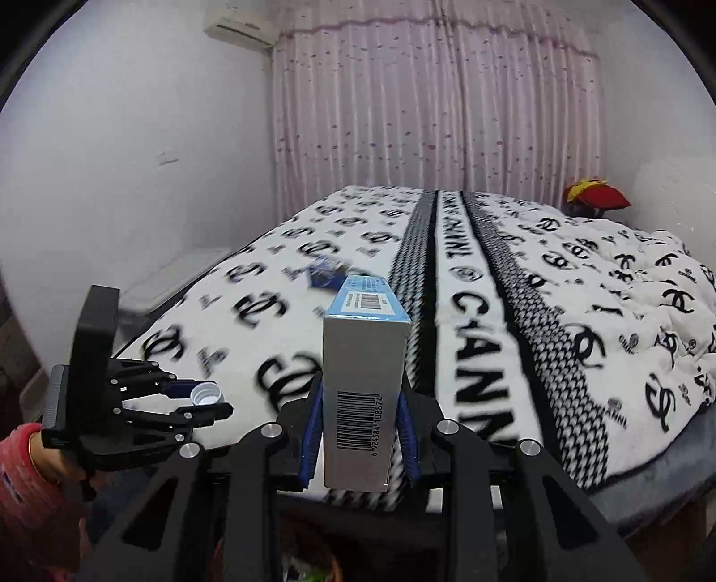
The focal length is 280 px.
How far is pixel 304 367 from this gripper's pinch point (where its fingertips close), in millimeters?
233

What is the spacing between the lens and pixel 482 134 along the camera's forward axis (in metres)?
1.722

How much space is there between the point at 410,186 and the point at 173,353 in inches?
88.28

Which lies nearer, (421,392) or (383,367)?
(383,367)

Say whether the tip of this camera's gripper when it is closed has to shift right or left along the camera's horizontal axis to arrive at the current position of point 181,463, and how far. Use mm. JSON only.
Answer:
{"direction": "left", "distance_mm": 51}

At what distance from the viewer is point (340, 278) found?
0.496 metres

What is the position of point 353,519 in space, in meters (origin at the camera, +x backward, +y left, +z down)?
(-0.225, 0.007, 0.214)

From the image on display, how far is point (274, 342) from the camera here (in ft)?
1.279

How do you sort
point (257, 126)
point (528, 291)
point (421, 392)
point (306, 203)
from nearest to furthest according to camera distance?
point (421, 392), point (528, 291), point (257, 126), point (306, 203)

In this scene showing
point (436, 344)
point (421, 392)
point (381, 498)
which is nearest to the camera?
point (381, 498)

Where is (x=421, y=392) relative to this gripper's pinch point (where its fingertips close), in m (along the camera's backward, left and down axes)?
(-0.183, -0.071, 0.059)

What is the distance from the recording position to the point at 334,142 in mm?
2094

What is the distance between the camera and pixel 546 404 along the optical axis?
10.49 inches

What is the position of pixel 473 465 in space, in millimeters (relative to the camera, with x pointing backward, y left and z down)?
(-60, -30, 41)

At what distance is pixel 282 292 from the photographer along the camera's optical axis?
20.21 inches

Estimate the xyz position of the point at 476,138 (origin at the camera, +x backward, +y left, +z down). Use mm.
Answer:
(-1758, -933, -1395)

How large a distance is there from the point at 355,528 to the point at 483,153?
240.7cm

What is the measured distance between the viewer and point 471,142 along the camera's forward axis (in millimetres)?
1787

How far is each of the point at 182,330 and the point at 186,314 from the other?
0.057 meters

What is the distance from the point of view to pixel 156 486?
46mm

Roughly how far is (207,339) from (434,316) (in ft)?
1.222

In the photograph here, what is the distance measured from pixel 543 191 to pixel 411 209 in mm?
1633

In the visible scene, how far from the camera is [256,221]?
7.329ft

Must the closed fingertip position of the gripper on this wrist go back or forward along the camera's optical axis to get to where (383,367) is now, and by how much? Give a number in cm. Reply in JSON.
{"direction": "back", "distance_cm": 3.2}

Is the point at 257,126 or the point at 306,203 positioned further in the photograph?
the point at 306,203

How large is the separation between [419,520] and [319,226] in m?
0.866
